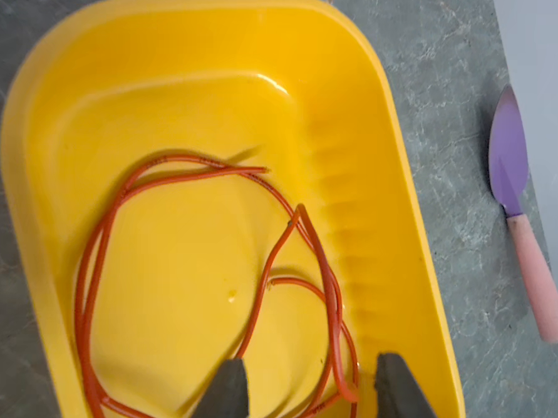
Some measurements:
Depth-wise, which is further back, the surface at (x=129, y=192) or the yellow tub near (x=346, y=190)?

The yellow tub near (x=346, y=190) is deeper.

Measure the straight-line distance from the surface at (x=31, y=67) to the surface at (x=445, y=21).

Roughly 33.2 cm in a straight line.

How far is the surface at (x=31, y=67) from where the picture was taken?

About 11.8 cm from the camera.

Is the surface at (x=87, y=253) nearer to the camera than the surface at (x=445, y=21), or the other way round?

the surface at (x=87, y=253)

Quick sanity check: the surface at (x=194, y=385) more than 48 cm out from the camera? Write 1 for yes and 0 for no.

0

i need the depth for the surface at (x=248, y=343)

Looks like 23.0 cm.

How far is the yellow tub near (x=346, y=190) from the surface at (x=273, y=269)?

Close to 5.7 cm.

